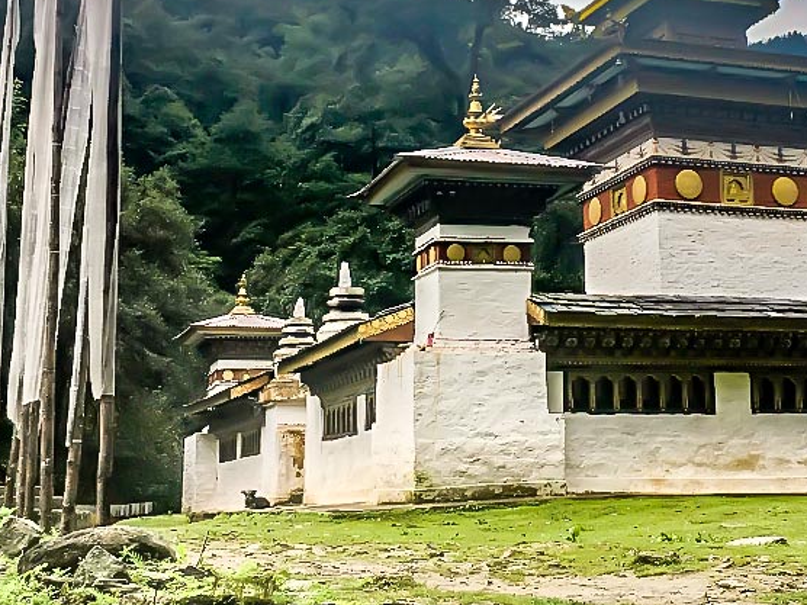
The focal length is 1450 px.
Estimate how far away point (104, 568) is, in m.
7.74
